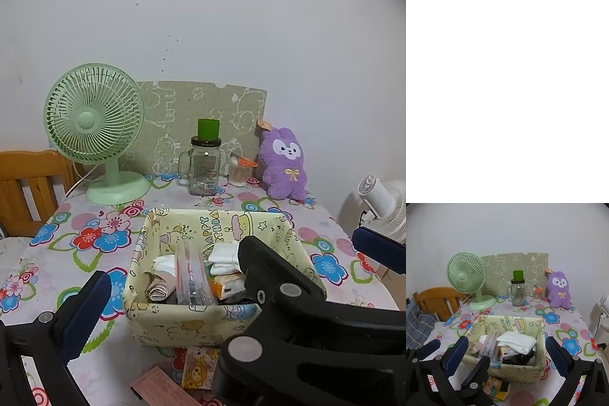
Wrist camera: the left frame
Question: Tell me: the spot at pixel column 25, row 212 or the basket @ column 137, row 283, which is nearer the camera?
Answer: basket @ column 137, row 283

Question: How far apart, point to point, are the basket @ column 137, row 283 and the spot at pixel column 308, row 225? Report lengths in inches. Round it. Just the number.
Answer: 16

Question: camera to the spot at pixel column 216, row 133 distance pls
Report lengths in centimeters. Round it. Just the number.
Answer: 47

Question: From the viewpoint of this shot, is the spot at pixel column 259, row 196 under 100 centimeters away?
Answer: Yes

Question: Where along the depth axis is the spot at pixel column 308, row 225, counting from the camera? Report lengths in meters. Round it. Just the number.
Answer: 0.44

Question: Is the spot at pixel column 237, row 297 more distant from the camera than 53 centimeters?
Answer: No

